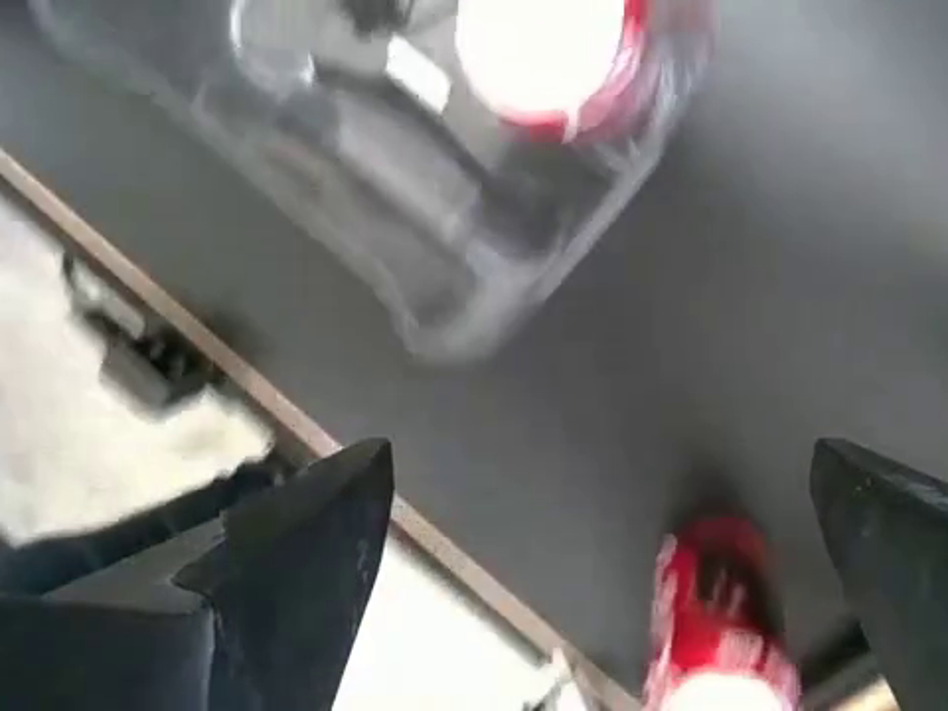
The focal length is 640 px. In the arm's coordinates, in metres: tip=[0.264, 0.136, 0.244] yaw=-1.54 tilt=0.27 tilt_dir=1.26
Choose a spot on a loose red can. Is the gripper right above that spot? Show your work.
Loose red can: at (711, 605)
Going straight down, the gripper lands at: (677, 273)
Error right in the picture ≈ 0.029 m
Error up in the picture ≈ -0.139 m
Picture right, in the arm's axes = (cos(yaw), sin(yaw)) = (cos(-1.54), sin(-1.54)) = (0.031, -1.000)
Picture up, in the arm's axes = (-sin(yaw), cos(yaw)) = (1.000, 0.031)
Move = error right × picture right + error up × picture up = 0.029 × (0.031, -1.000) + (-0.139) × (1.000, 0.031) = (-0.138, -0.033) m
Target = tip + move = (0.264, 0.136) + (-0.138, -0.033) = (0.126, 0.103) m
Length of the move = √((-0.138)² + (-0.033)²) = 0.142 m
Lined up (within 0.02 m)? 0.142 ≥ 0.02, so no
